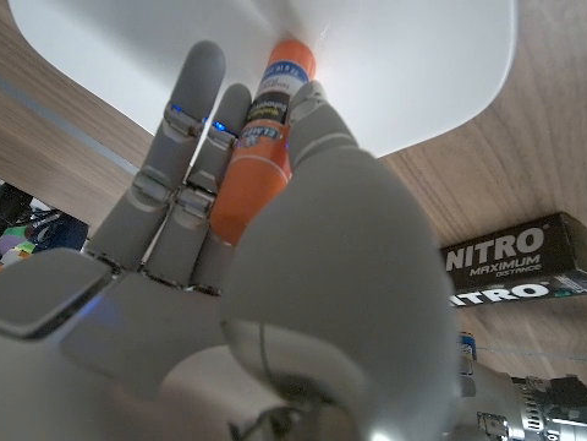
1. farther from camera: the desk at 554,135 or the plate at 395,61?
the desk
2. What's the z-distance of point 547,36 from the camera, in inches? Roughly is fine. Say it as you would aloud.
six inches
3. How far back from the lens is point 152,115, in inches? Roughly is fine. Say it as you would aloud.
seven inches
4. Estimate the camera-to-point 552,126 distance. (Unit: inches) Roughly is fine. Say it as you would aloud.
seven inches
